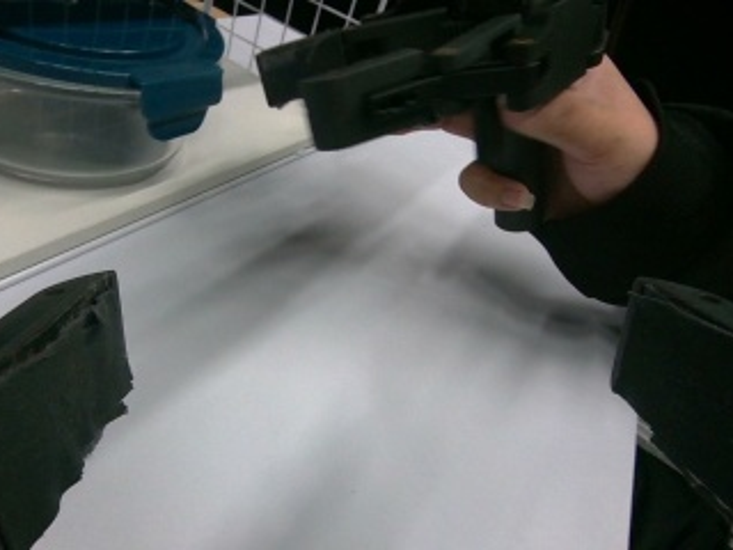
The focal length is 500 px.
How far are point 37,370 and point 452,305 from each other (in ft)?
0.85

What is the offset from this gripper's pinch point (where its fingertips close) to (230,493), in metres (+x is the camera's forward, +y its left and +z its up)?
(0.057, 0.048, -0.074)

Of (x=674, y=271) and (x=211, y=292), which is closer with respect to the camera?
(x=211, y=292)

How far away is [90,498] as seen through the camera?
0.496ft

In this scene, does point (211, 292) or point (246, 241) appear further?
point (246, 241)

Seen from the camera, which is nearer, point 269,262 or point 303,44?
point 303,44

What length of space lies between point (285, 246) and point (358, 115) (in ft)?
0.45

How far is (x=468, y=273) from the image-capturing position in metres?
0.33

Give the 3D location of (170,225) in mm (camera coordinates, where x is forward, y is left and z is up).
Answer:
(261, 106, 27)

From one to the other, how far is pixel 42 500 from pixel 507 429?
21.7 cm

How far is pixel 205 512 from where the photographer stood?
162mm

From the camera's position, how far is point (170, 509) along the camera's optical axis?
0.518ft

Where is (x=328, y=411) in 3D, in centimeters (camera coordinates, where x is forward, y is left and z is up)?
(21.1, 1.7, -5.8)

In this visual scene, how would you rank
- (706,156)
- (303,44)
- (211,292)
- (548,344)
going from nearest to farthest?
(303,44) → (211,292) → (706,156) → (548,344)

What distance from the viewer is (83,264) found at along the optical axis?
0.720 feet

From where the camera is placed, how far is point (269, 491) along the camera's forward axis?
17.5cm

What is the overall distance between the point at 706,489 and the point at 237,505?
5.48 inches

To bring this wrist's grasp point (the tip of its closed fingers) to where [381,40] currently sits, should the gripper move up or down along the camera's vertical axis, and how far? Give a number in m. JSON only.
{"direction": "up", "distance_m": 0.105}

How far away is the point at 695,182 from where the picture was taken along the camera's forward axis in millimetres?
255

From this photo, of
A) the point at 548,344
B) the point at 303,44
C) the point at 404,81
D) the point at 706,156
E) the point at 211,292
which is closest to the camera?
the point at 404,81

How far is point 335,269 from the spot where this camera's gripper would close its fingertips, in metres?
0.17

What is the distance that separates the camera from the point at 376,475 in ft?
0.65

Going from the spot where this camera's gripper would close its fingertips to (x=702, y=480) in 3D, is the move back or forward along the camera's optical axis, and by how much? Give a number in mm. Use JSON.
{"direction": "back", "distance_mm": 35}

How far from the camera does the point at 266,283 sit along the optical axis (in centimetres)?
25.5

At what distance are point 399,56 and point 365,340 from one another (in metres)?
0.14

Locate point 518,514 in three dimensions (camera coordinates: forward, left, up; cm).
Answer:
(20.8, -6.2, -9.8)

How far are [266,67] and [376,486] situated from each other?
0.18m
